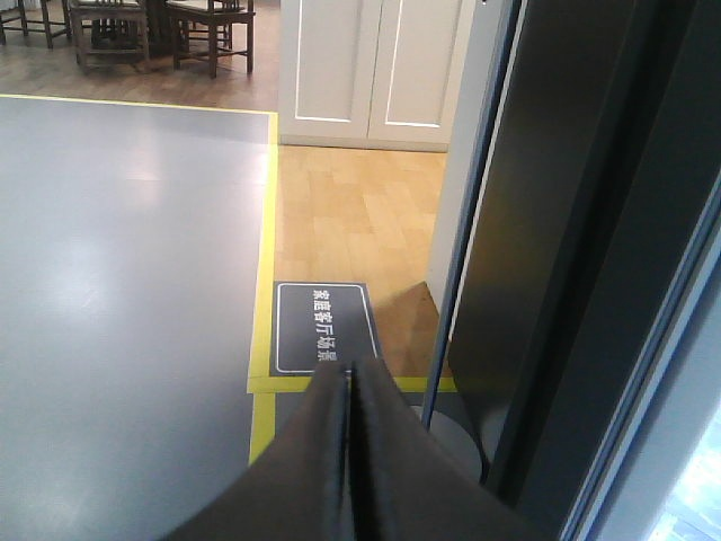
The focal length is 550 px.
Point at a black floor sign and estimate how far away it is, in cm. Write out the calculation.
Location: (323, 321)
Edge pixels: (273, 328), (374, 328)
Span in the image = 374 − 273 = 101 px
Actual span ≈ 30.3 cm
Distance from the camera = focal length × actual span ÷ span in the image = 550 × 30.3 ÷ 101 = 165.0 cm
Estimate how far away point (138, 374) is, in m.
1.45
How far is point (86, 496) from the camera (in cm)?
113.5
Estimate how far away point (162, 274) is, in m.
1.87
